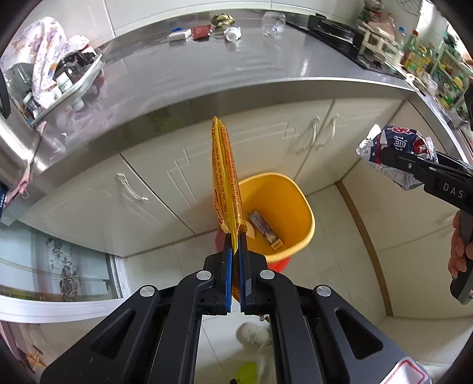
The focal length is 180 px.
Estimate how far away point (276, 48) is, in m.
0.271
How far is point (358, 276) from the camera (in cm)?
75.3
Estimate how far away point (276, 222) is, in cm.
59.7
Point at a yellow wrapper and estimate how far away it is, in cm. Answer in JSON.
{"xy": [227, 198], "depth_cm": 12.7}
